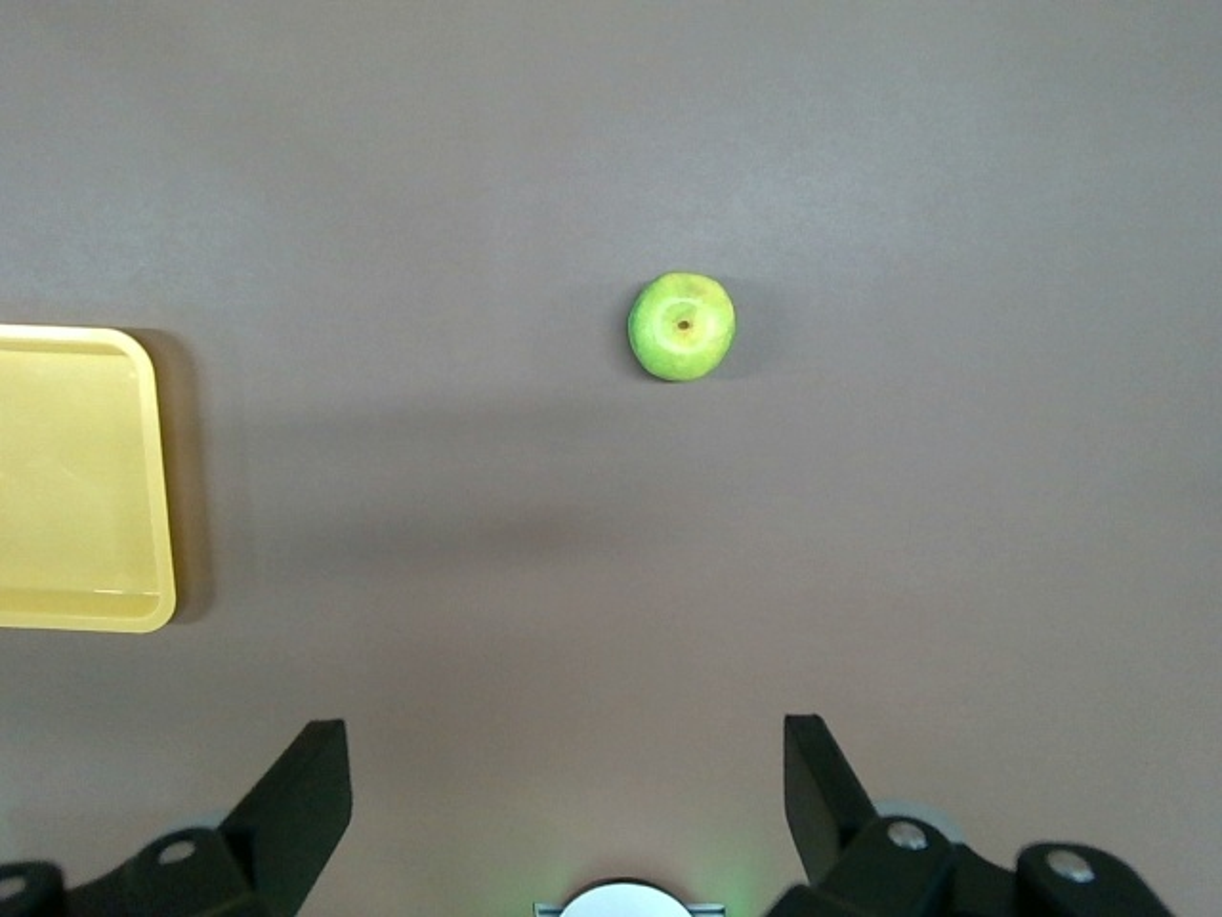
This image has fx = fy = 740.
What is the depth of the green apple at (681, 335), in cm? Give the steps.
Actual span ≈ 7.7 cm
Edges: (681, 274), (681, 381)
Apparent span = 381 − 274 = 107 px
Depth = focal length × actual span / apparent span = 740 × 7.7 / 107 = 53.3 cm
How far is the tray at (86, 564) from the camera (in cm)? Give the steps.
Actual span ≈ 26.4 cm
Edges: (87, 329), (87, 629)
Apparent span = 629 − 329 = 300 px
Depth = focal length × actual span / apparent span = 740 × 26.4 / 300 = 65.1 cm
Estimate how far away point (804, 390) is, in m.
0.604
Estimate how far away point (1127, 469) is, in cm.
60.5
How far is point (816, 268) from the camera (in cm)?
58.2
